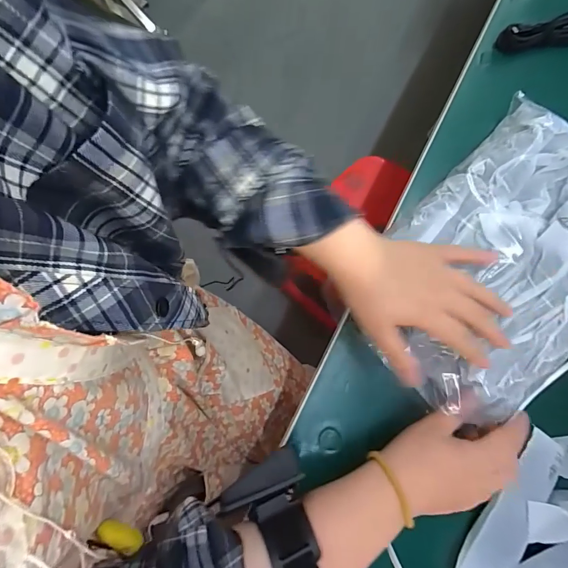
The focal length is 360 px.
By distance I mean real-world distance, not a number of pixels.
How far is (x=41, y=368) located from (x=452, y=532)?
0.375 m

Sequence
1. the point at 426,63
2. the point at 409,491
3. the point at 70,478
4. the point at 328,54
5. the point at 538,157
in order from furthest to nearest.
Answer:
the point at 328,54 > the point at 426,63 > the point at 538,157 > the point at 409,491 > the point at 70,478

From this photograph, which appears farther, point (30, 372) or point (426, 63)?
point (426, 63)

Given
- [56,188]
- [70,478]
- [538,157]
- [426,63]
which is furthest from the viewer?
[426,63]

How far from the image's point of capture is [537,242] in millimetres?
315

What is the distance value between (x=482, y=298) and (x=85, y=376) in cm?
30.2

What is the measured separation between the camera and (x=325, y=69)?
1611 millimetres

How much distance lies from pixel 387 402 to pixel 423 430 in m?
0.070

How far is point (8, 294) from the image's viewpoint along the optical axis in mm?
153

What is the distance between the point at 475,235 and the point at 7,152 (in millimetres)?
347

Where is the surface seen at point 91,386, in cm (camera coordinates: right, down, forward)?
(-12.6, 6.6, 23.9)

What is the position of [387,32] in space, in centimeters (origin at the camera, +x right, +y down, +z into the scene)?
(43.5, -105.8, 143.2)

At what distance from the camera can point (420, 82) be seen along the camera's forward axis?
1.453 meters

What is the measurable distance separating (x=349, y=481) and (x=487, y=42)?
0.540m

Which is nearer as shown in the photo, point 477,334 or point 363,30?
point 477,334

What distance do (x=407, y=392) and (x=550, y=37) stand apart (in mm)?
464

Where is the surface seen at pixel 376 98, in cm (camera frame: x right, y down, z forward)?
(42.3, -84.4, 156.6)

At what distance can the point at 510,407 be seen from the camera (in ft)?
1.068

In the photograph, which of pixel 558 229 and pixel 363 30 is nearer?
pixel 558 229

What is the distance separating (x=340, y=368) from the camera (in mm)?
378

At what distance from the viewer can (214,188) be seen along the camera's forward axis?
0.273m

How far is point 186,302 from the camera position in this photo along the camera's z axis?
10.54 inches

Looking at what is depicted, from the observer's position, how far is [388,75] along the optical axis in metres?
1.504
